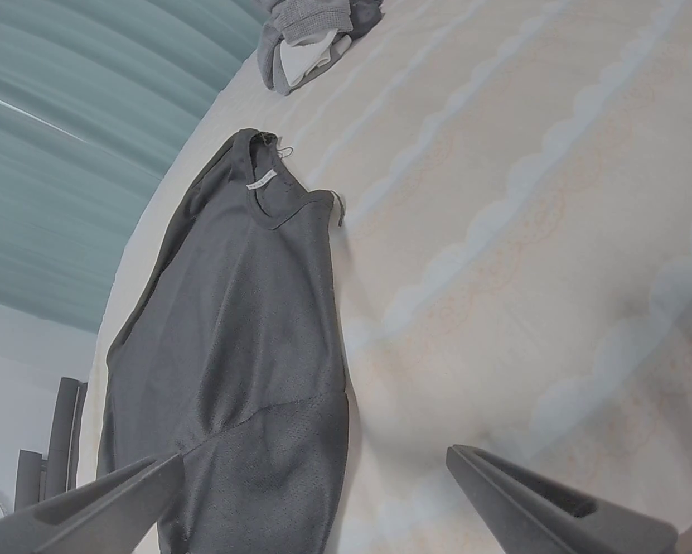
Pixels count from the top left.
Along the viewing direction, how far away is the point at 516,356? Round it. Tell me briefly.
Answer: Approximately 0.10 m.
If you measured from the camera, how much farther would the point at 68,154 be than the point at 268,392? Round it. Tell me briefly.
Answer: Close to 0.95 m.
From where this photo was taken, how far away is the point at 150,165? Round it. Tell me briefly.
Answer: Estimated at 1.39 m.
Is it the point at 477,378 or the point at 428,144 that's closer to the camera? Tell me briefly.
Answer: The point at 477,378.
